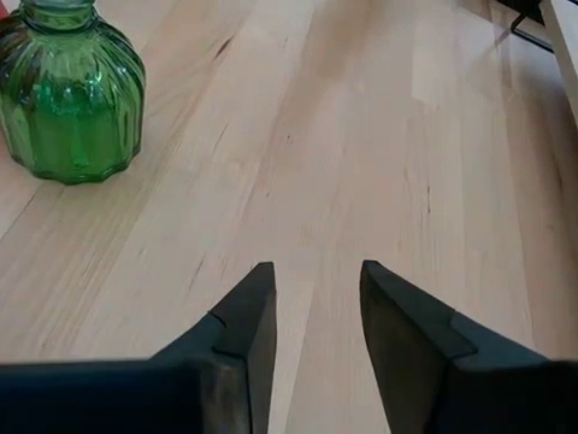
> Would you agree or disagree with calling it a mistake to say the ribbed green vase is left of the gripper from the camera's view?
disagree
> Which side, left or right, should the arm veer to avoid clipping the ribbed green vase?
right
